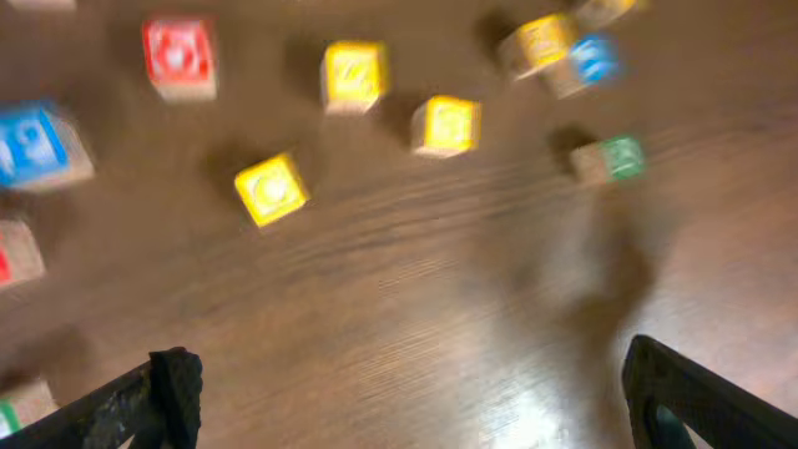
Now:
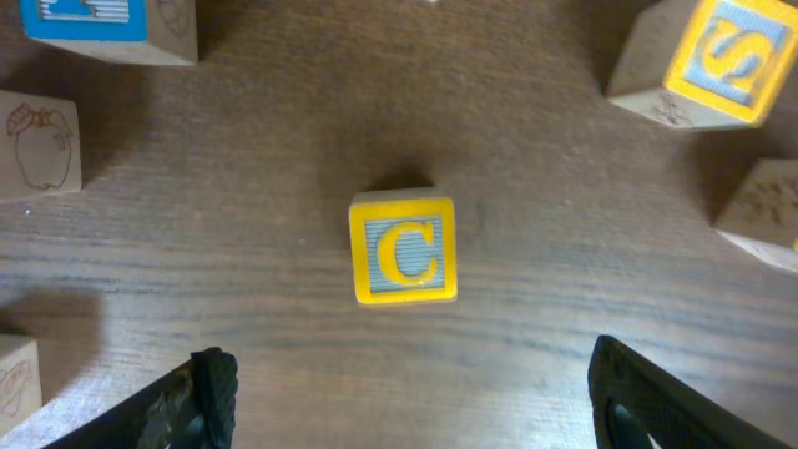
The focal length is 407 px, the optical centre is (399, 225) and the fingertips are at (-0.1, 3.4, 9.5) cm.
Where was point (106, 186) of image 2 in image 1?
[58, 256]
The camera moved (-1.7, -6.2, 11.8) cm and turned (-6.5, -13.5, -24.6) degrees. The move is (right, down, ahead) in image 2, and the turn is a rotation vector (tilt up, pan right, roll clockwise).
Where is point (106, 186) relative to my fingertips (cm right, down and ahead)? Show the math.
Same point in image 1: (58, 256)
Lens distortion: small
Corrected for the turn = (58, 256) rotated by (6.5, 13.5, 24.6) degrees = (215, 102)
Disparity in x = 215 - 106 = 109 px
Pixels from centre = 215 - 399 = -184 px
Depth = (focal length * move right - pixels from centre * move ahead) / disparity = (407 * (-1.7) - (-184) * 11.8) / 109 = (-691.9 - (-2171.2)) / 109 = 1479.3 / 109 = 13.6 cm
Right of the camera = (x - centre x) * depth / focal length = (106 - 399) * 13.6 / 407 = -9.8 cm
Down from the camera = (y - centre y) * depth / focal length = (186 - 225) * 13.6 / 407 = -1.3 cm
From the fingertips = (right, down, depth) - fingertips = (-9.8, -1.3, 13.6) - (-0.1, 3.4, 9.5) = (-9.7, -4.7, 4.1) cm
If I closed now, would that point be between the fingertips? no
